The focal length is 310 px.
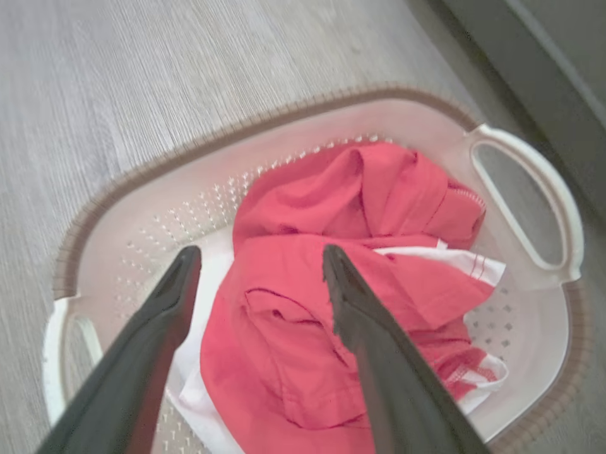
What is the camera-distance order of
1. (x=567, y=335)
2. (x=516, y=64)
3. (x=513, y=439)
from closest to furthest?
1. (x=513, y=439)
2. (x=567, y=335)
3. (x=516, y=64)

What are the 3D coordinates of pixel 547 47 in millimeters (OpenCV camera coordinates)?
(239, -176, 309)

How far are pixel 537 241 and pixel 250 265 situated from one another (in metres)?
0.374

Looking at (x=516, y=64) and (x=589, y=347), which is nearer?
(x=589, y=347)

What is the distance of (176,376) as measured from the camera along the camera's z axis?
0.236 metres

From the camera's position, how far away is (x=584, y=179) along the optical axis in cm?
35.6

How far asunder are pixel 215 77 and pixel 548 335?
41.2cm

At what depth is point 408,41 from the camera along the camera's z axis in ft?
1.456

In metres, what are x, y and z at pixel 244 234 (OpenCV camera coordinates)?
(-0.049, 0.006, 0.255)

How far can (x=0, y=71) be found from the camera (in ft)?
1.085

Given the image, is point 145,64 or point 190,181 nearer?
point 190,181

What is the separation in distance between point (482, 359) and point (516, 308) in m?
0.064

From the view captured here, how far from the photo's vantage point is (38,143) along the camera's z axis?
32.0 centimetres

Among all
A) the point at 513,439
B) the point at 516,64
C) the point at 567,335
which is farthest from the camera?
the point at 516,64

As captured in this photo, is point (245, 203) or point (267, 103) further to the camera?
point (267, 103)

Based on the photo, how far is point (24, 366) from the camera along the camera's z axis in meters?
0.271

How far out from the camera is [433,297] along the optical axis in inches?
8.43

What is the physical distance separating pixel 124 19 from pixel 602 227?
690 millimetres

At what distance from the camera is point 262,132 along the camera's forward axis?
8.27 inches

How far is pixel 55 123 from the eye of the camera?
1.079 ft

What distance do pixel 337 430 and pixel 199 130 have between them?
1.072 ft

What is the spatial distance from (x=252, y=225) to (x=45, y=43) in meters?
0.391

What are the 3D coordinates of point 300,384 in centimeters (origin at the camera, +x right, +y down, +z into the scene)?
(-0.2, 10.0, 20.0)
